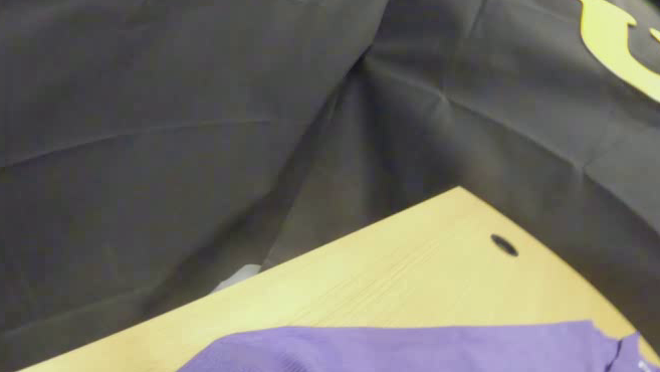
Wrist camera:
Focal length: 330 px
Quick one: depth of the point at (x=298, y=321)? Tell me briefly. The depth of the point at (x=298, y=321) is 22.1cm.
which is nearer, the point at (x=158, y=159) or the point at (x=359, y=63)
Use a full sentence. Of the point at (x=158, y=159) and the point at (x=359, y=63), the camera is closer to the point at (x=158, y=159).
What's the difference between how far the point at (x=326, y=83) is and how far the point at (x=153, y=43) is from the camera? Use a full sentence. From the viewpoint, the point at (x=326, y=83) is farther than the point at (x=153, y=43) by approximately 35.5cm.
At what distance from the camera does the point at (x=506, y=156) appear? Tell me briefly. The point at (x=506, y=156) sits 65.7cm from the camera.
